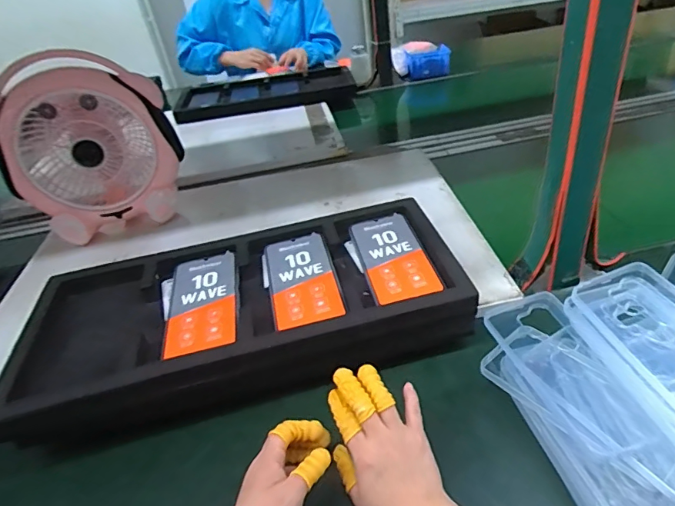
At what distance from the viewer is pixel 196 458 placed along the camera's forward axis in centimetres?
47.3

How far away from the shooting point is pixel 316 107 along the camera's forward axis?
120.9 centimetres

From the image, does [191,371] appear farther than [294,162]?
No

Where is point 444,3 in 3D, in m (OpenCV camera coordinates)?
(0.507, -1.177, 2.167)

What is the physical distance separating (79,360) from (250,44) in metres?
1.414

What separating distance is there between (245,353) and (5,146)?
0.570m

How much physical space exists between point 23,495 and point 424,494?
407 mm

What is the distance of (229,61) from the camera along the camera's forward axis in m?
1.674

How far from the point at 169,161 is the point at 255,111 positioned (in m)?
0.514

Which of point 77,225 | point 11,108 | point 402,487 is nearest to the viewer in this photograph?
point 402,487

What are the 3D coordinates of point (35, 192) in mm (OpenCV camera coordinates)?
(-503, -101, 827)

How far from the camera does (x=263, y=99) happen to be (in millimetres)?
1302

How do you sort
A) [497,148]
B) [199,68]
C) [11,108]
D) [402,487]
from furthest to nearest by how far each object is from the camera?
[199,68], [497,148], [11,108], [402,487]

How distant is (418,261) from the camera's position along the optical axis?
0.554m

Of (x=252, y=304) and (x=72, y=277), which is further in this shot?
(x=72, y=277)

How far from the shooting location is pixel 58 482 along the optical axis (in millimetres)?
494

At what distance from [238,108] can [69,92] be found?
1.939ft

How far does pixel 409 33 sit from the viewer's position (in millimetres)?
2158

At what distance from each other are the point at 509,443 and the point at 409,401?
0.390ft

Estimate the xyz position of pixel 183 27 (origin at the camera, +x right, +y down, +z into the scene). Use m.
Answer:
(-0.521, -0.771, 1.644)

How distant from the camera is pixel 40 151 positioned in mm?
804

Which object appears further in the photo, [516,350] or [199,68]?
[199,68]

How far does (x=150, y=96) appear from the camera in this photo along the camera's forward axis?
2.619 ft
